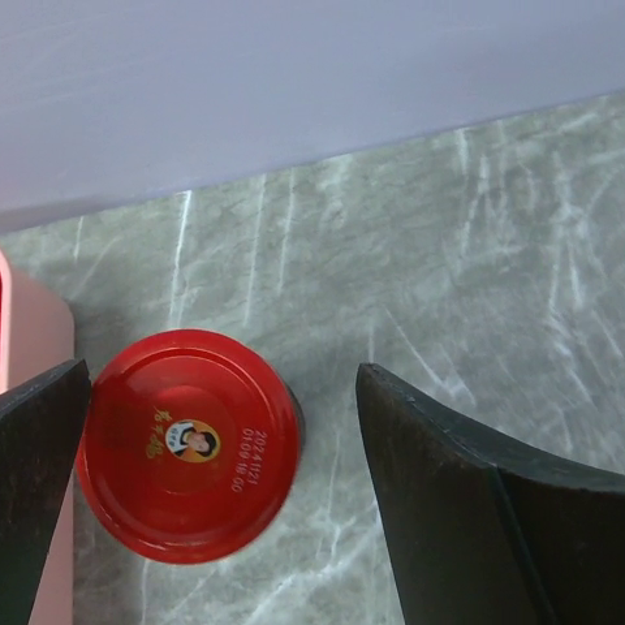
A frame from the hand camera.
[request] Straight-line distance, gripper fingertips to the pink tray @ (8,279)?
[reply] 0.122 m
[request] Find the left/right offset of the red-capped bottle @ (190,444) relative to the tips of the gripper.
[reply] Left: 0.008 m
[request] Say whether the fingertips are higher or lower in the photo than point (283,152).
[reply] Lower
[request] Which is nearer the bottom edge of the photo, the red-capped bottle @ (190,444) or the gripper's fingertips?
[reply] The red-capped bottle @ (190,444)
